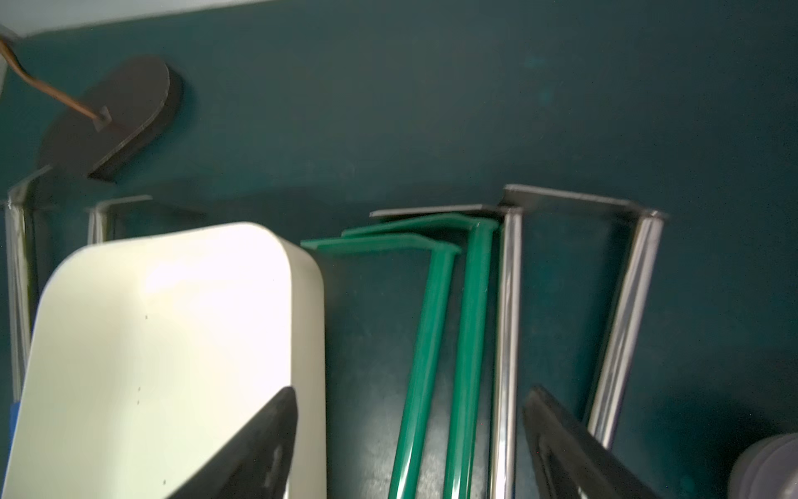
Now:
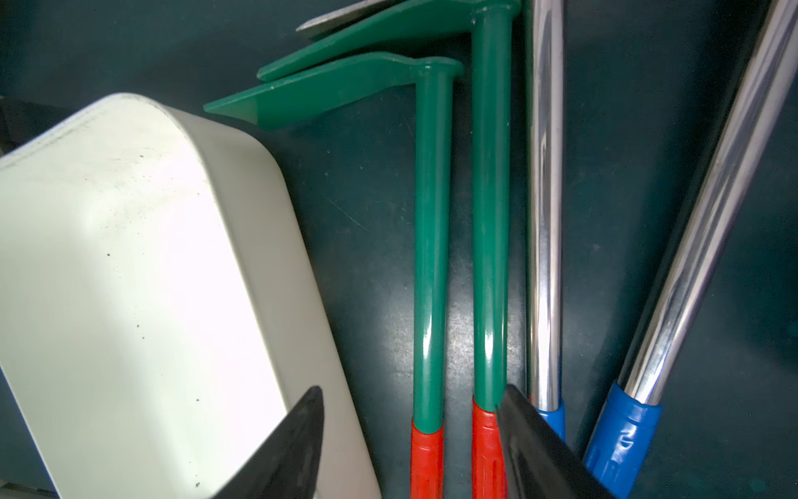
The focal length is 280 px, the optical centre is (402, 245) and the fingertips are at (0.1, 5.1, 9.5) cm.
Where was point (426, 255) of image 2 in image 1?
[420, 369]
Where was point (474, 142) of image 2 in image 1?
[463, 296]
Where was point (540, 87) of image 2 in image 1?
[507, 270]
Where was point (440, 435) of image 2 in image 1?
out of view
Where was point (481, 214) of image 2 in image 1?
[463, 346]
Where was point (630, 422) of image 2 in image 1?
out of view
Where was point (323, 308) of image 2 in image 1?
[325, 401]
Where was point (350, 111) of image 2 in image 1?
[383, 255]
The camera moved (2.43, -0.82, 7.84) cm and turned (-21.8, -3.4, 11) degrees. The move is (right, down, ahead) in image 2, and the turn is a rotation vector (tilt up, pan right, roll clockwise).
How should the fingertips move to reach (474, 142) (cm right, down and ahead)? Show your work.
Same point in image 1: (463, 296)
Lens distortion: small, but non-square pixels can throw off triangulation
Estimated depth ≈ 16.8 cm
Right of the camera ≈ 4.3 cm
Down from the camera ≈ -5.7 cm
From the fingertips = (right, down, depth) - fingertips = (4.3, -5.7, 16.8) - (0.1, 5.1, 9.5) = (4.2, -10.8, 7.3) cm
Between the fingers? no
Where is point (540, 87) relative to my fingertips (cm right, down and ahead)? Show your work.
Same point in image 1: (507, 270)
Lens distortion: small, but non-square pixels can throw off triangulation
Estimated depth ≈ 15.2 cm
Right of the camera ≈ 7.5 cm
Down from the camera ≈ -8.0 cm
From the fingertips = (right, down, depth) - fingertips = (7.5, -8.0, 15.2) - (0.1, 5.1, 9.5) = (7.4, -13.1, 5.7) cm
Between the fingers? no
